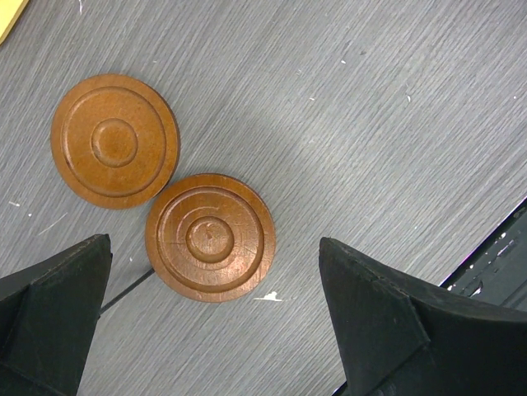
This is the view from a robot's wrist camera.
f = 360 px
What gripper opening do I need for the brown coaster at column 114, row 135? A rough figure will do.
~0.11m

